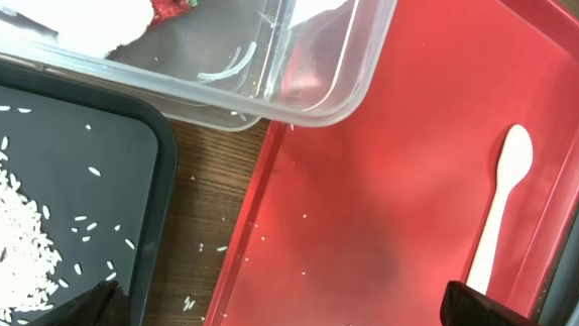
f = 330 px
From where the picture was taken, the black tray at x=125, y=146 is about 17.9 centimeters away.
The lateral correction needed for the black tray is to the left.
In the wrist camera frame, the gripper points at the black tray by going up.
